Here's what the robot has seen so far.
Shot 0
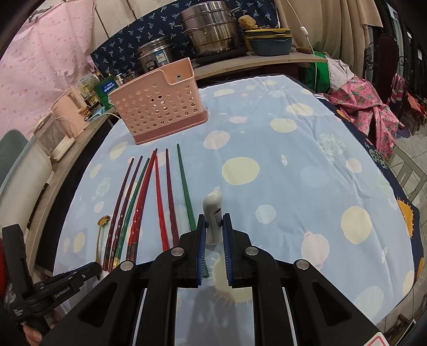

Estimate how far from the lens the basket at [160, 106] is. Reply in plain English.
Its depth is about 30.2 centimetres.
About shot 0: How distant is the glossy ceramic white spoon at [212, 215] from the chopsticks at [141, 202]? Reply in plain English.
Looks like 16.9 centimetres.
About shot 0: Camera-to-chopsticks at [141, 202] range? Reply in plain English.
Looks like 24.2 centimetres.
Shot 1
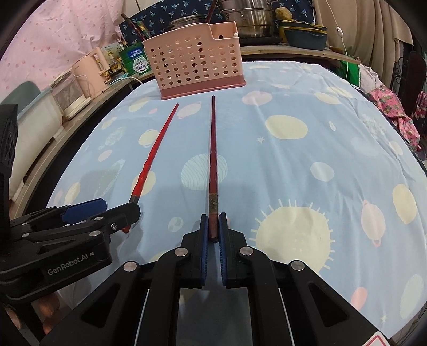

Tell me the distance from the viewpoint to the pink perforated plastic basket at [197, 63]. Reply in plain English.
Depth: 25.6 centimetres.
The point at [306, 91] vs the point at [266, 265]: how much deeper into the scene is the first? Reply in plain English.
I'd say 16.2 centimetres.
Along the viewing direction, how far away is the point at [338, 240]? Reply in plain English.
Around 9.1 centimetres.
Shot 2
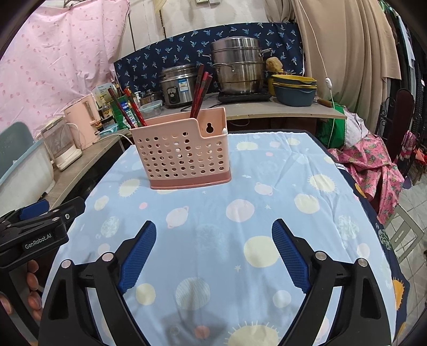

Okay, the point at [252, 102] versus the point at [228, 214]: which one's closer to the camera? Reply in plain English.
The closer one is the point at [228, 214].
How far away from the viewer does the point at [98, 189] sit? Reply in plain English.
Somewhere near 38.4 centimetres.
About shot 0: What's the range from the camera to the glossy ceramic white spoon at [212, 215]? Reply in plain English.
It's about 11.7 centimetres away.
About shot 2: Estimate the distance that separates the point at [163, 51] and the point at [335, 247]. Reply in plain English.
Just about 136.3 centimetres.
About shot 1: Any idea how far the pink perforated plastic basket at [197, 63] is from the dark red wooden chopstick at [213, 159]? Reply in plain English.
About 22.0 centimetres apart.
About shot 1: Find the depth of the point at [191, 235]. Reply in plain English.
Close to 9.5 centimetres.
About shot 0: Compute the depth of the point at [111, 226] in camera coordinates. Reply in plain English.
The depth is 22.9 centimetres.
